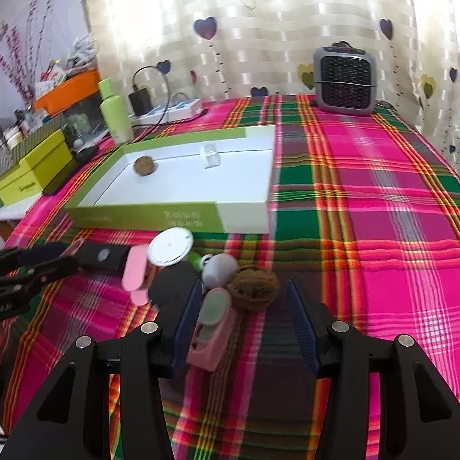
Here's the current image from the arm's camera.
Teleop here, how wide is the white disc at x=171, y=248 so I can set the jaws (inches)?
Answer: 1.4
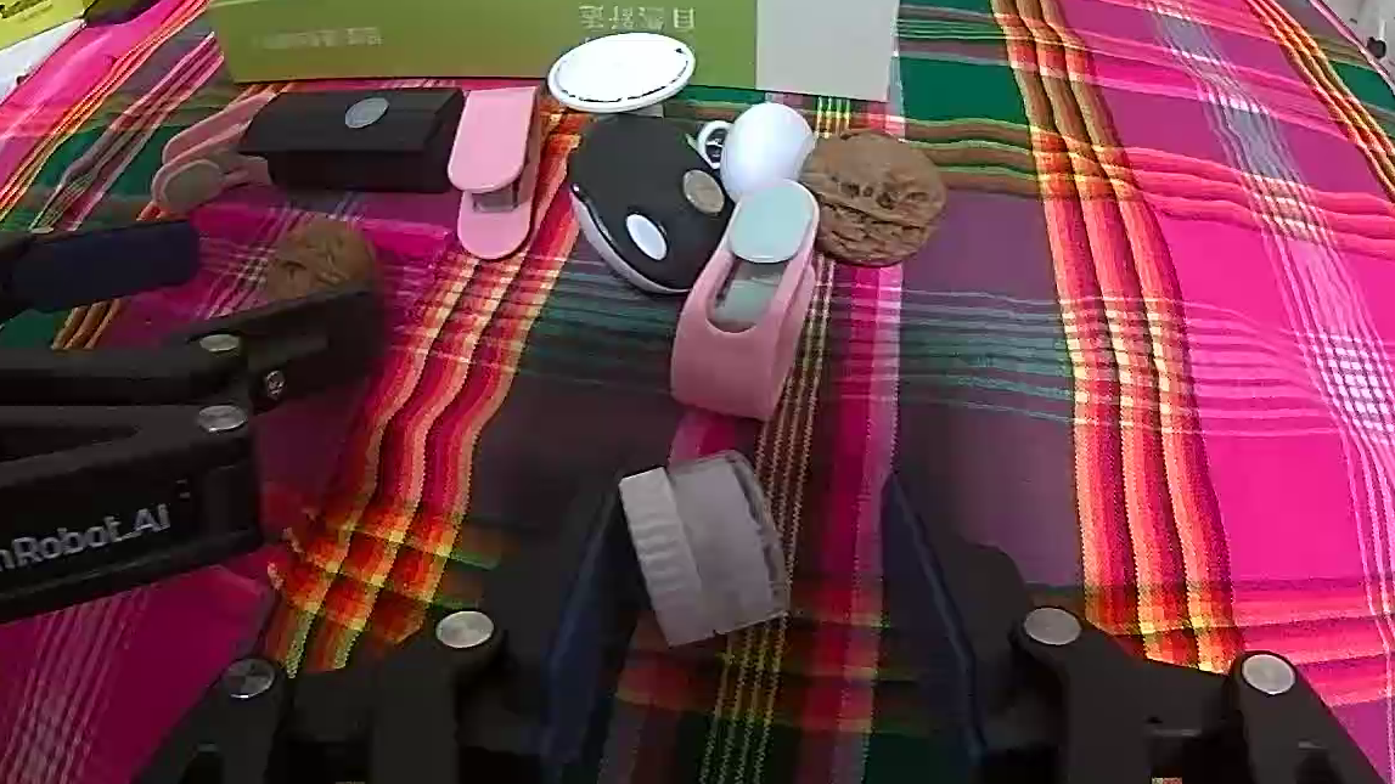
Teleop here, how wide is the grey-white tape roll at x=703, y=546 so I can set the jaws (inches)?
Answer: 0.8
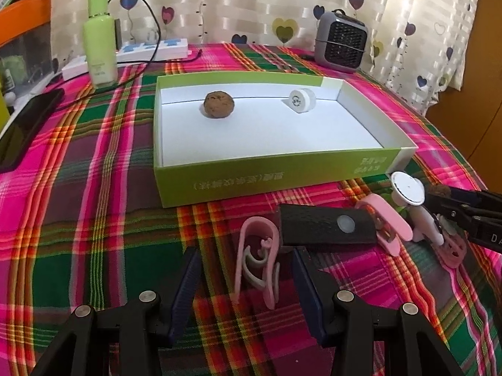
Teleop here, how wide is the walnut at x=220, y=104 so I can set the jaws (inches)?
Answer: 1.2
